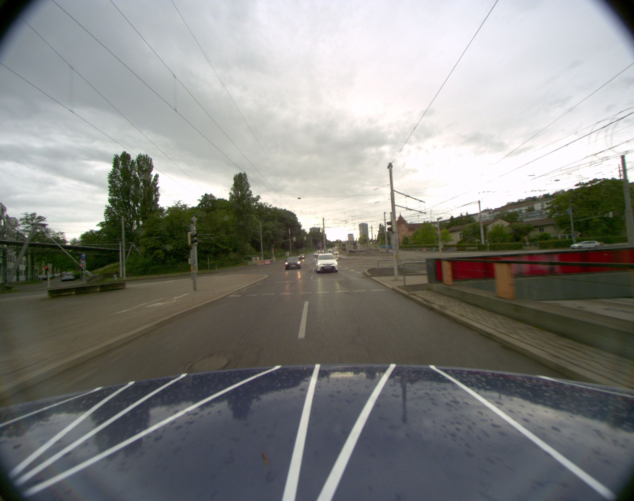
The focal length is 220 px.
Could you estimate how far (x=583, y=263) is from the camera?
21.9 feet

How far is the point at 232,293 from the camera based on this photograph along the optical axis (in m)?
9.70

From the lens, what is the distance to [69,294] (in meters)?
15.7

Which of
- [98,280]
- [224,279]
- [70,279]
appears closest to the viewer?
[224,279]

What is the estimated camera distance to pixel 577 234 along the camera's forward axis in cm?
5681

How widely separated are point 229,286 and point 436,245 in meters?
61.2

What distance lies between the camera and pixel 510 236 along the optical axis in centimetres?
5513

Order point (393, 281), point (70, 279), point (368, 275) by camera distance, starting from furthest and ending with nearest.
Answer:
point (70, 279)
point (368, 275)
point (393, 281)

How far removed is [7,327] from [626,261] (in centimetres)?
2426

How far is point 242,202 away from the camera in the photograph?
48651 mm

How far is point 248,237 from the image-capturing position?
5207cm

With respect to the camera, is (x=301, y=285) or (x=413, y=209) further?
(x=413, y=209)

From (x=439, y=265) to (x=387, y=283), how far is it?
334 cm

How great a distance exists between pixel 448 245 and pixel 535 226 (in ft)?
100

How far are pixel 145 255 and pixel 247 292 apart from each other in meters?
45.9

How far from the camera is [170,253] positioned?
46239mm

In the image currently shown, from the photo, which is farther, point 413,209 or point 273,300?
point 413,209

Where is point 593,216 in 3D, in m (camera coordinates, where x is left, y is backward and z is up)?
(-59.96, -48.48, 7.90)

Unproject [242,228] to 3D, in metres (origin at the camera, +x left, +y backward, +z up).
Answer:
(17.54, -51.61, 5.76)

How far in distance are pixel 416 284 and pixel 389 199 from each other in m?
13.0

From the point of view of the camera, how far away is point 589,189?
164ft

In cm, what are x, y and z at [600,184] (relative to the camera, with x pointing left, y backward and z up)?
(-6351, -5012, 1549)
